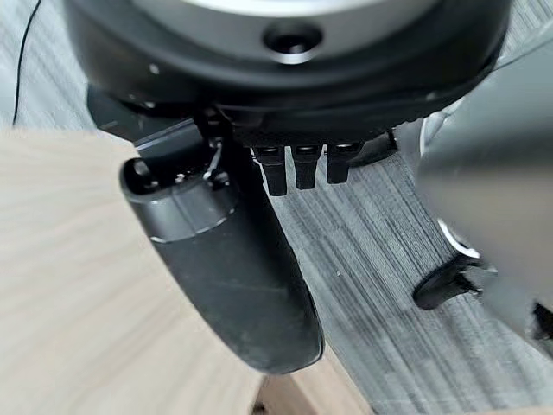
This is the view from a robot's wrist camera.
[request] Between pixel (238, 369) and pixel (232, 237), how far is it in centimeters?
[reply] 33.6 centimetres
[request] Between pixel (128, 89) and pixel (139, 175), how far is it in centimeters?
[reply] 1.8 centimetres
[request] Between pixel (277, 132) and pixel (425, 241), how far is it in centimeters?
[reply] 58.5 centimetres
